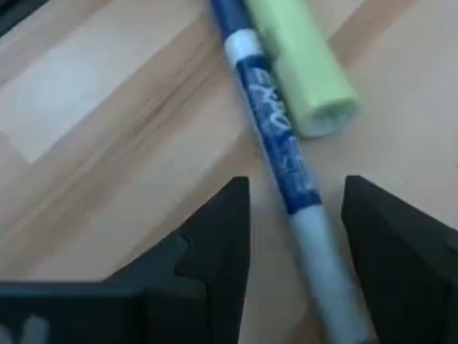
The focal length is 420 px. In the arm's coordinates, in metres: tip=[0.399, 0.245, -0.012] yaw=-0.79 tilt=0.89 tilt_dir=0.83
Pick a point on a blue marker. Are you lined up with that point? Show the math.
Blue marker: pixel (263, 105)
Going straight down, the gripper lands at: (298, 189)
Gap right in the picture ≈ -0.008 m
Gap up in the picture ≈ 0.018 m
Picture right, in the arm's axes = (cos(yaw), sin(yaw)) = (cos(-0.79), sin(-0.79)) = (0.704, -0.710)
Picture up, in the arm's axes = (-sin(yaw), cos(yaw)) = (0.710, 0.704)
Move = gap right · picture right + gap up · picture up = -0.008 · (0.704, -0.710) + 0.018 · (0.710, 0.704) = (0.007, 0.018) m
Goal = tip + move = (0.399, 0.245) + (0.007, 0.018) = (0.406, 0.263) m
Length of the move = √(0.007² + 0.018²) = 0.019 m
Lined up (within 0.02 m)? 0.019 < 0.02, so yes
